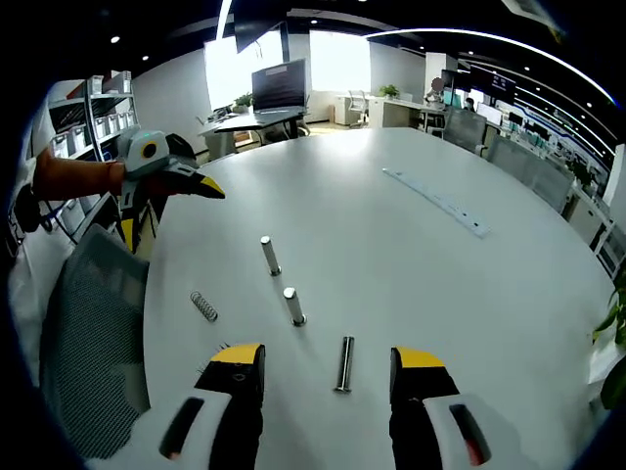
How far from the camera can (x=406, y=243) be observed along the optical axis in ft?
0.992

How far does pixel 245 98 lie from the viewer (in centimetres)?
230.3

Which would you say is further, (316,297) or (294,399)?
(316,297)

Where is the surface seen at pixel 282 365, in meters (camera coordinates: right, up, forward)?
(-0.041, -0.117, 0.186)

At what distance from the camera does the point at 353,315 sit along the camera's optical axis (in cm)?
22.4

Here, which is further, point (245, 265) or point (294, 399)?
point (245, 265)

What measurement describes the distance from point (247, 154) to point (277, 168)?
231 millimetres

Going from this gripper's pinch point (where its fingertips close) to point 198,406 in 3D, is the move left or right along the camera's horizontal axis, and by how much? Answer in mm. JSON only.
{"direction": "left", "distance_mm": 47}

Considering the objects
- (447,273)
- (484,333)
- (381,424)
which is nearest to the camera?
(381,424)

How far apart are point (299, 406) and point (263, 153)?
2.336ft

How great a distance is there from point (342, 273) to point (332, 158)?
16.60 inches

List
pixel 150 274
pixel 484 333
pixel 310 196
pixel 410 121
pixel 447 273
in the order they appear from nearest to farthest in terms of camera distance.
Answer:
1. pixel 484 333
2. pixel 447 273
3. pixel 150 274
4. pixel 310 196
5. pixel 410 121

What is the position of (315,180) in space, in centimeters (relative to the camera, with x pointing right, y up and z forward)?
(-1.6, 16.0, 45.8)

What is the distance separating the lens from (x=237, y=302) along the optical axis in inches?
9.52

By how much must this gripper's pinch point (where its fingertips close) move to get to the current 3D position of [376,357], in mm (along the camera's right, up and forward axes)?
(51, -48, 62)

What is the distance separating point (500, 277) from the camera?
0.239 m

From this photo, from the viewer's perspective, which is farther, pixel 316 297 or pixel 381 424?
pixel 316 297

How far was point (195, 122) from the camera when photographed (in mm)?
2819

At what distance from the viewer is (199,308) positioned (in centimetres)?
23.1

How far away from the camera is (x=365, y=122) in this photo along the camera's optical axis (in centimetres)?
364.2

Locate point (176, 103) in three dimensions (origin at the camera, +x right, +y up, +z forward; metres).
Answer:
(-2.643, 2.669, 2.338)

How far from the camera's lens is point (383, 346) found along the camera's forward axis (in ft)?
0.643

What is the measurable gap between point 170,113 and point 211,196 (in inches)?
162.88

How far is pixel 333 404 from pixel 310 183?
1.372 ft

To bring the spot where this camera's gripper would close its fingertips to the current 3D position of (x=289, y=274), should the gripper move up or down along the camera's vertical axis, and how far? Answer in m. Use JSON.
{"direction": "up", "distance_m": 0.030}

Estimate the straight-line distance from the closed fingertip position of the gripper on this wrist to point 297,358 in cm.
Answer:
8.7

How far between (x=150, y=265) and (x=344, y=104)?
4.482m
